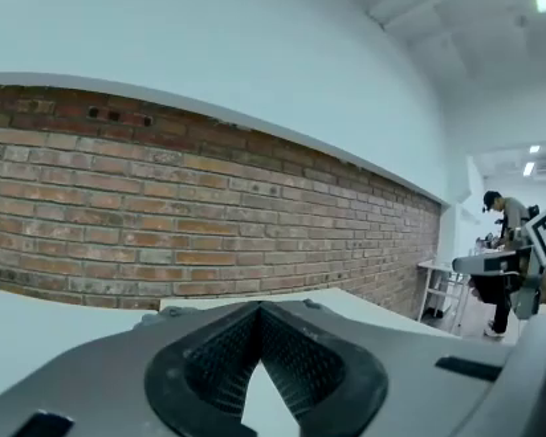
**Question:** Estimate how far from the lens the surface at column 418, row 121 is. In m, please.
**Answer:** approx. 1.421 m

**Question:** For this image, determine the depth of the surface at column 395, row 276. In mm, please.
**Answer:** approx. 1512 mm

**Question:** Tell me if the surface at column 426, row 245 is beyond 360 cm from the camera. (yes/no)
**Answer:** no

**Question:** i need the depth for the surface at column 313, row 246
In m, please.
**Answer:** approx. 0.990 m

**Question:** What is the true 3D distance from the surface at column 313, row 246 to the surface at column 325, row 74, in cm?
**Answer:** approx. 84.1 cm

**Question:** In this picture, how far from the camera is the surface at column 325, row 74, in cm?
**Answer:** approx. 80.5 cm

